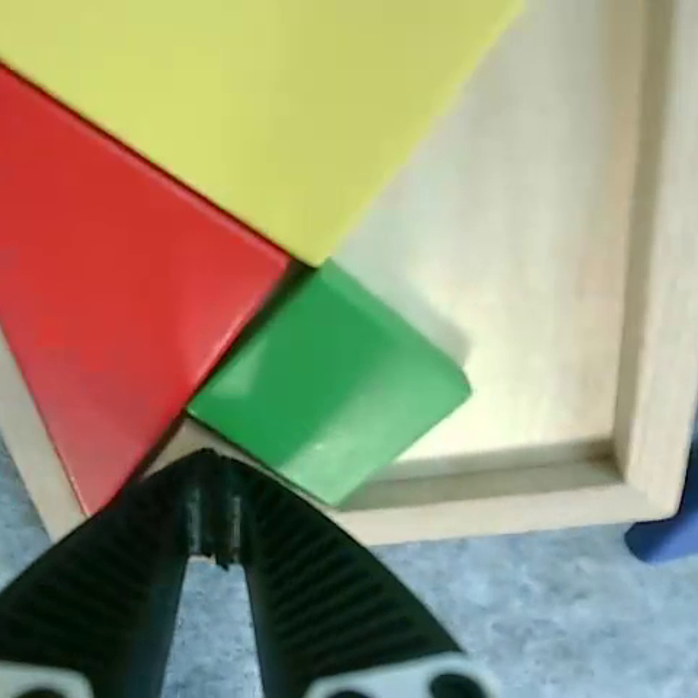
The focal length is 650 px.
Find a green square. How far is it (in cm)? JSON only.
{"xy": [338, 386], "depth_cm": 10.8}
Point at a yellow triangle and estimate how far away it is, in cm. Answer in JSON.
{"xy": [258, 86], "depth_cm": 8.6}
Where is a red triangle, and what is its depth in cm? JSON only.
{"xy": [69, 291], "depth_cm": 10.3}
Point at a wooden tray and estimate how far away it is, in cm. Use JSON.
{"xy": [636, 291], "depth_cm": 10.0}
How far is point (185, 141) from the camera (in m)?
0.090
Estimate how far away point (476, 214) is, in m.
0.100
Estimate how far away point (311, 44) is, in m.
0.083
